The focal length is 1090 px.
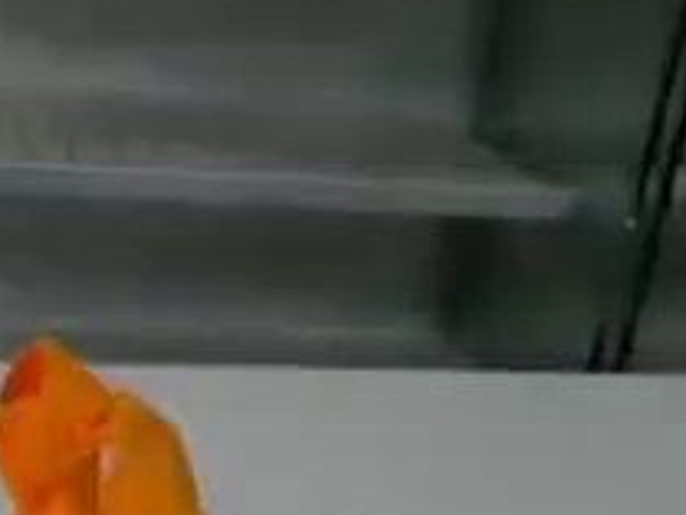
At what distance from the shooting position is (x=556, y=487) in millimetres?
605

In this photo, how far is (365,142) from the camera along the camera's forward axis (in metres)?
1.626

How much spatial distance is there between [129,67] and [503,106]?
22.92 inches

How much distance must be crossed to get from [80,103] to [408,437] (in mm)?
1098

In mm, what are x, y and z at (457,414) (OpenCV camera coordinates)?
(63, 93, 666)

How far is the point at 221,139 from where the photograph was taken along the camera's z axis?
4.951ft

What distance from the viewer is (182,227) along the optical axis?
5.630 feet

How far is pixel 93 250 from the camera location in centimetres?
168.5

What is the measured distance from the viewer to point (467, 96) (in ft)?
5.950

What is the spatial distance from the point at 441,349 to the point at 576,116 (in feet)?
1.360

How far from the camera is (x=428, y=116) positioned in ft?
5.916

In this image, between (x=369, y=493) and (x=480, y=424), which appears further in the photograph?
(x=480, y=424)

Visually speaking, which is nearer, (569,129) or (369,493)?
(369,493)

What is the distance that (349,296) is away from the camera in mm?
1837

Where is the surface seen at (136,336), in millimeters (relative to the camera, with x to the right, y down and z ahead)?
(-337, 128, 1733)

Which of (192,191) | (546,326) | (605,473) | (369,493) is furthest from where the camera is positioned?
(546,326)

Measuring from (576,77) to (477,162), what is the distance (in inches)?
10.71
